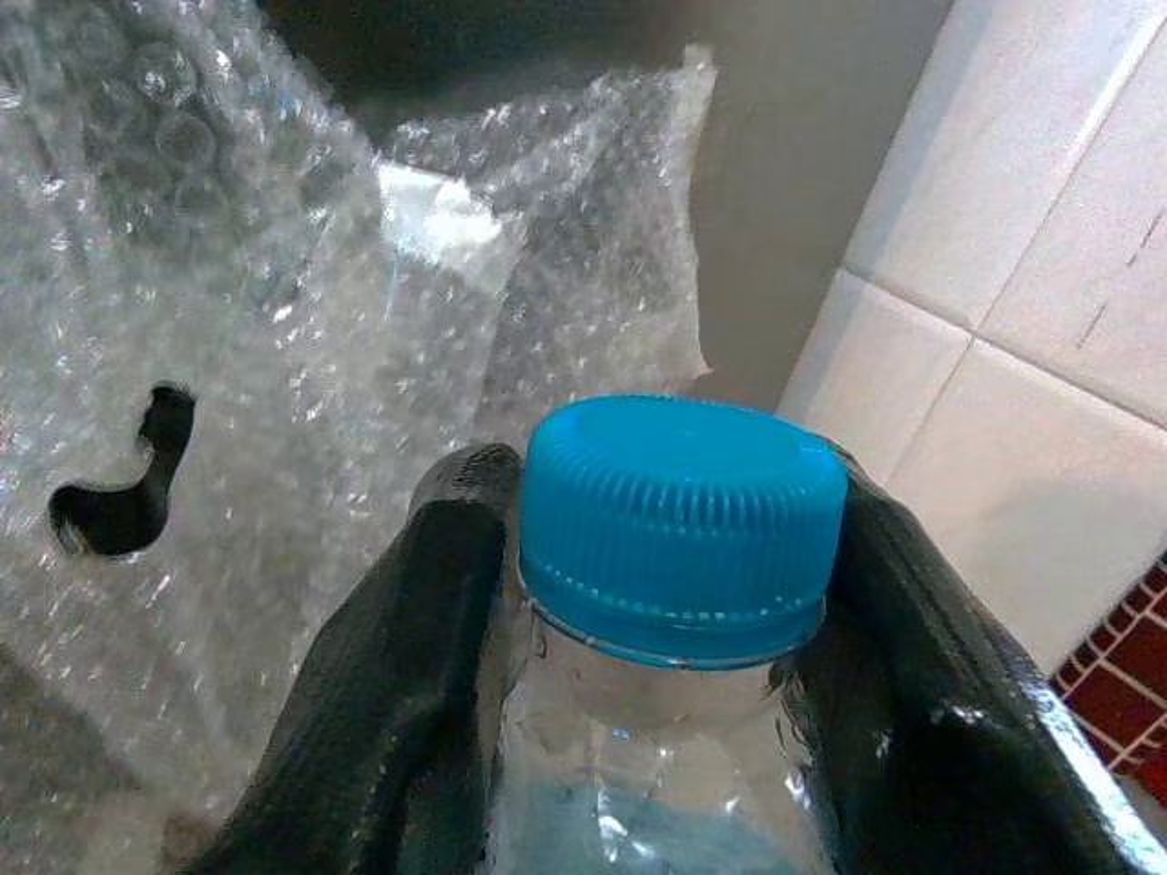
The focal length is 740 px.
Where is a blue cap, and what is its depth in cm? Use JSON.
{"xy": [679, 520], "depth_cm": 5.9}
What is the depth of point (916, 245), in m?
0.530
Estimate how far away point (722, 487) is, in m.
0.060
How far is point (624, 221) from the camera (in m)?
0.260
